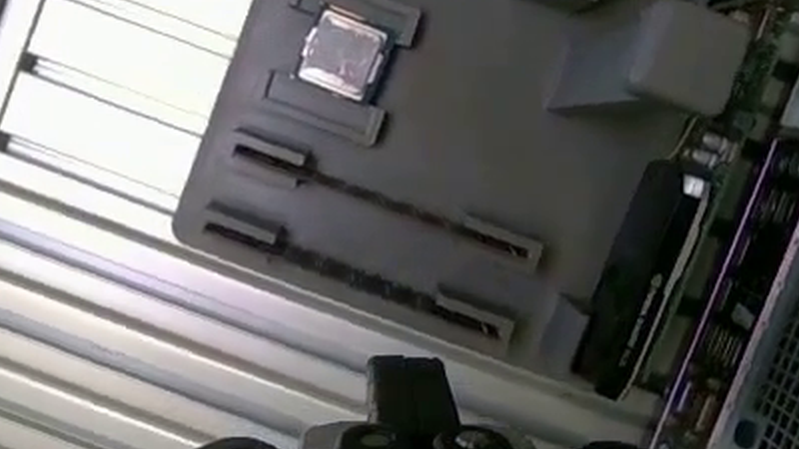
[request] Tell me how wide the processor chip is. Round it.
[reply] 4cm
[request] depth from camera for the processor chip
Round it.
[reply] 35cm
